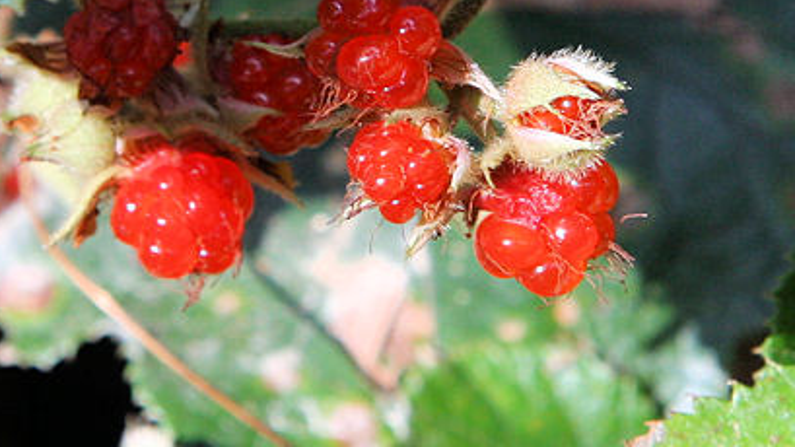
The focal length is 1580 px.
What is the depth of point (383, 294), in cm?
18.9
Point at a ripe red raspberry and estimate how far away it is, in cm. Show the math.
Pixel: (183, 212)
Edge pixels: (113, 208), (249, 214)
Span in the image = sqrt((249 - 113)**2 + (214 - 208)**2) = 136 px
Actual span ~ 1.1 cm
Distance from the camera = focal length * actual span / span in the image = 1580 * 1.1 / 136 = 12.8 cm
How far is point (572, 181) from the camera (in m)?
0.122
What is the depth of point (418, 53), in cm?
12.1
